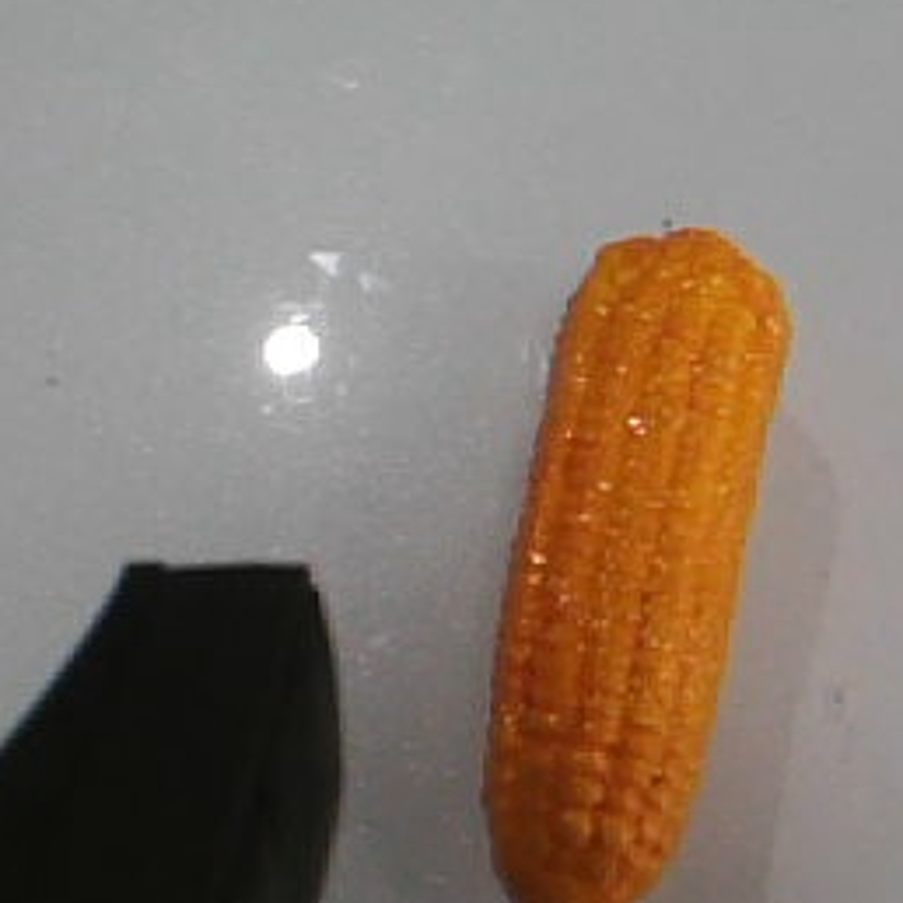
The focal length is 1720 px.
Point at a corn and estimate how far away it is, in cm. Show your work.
Location: (680, 327)
Endpoints: (513, 569), (733, 613)
Size in the image = √((733 − 513)² + (613 − 569)²) = 224 px
Physical size ≈ 4.0 cm
Depth = focal length × physical size ÷ size in the image = 1720 × 4.0 ÷ 224 = 30.7 cm
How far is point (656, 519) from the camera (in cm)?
31.1
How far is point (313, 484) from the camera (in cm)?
36.1
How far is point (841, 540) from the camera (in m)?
0.35
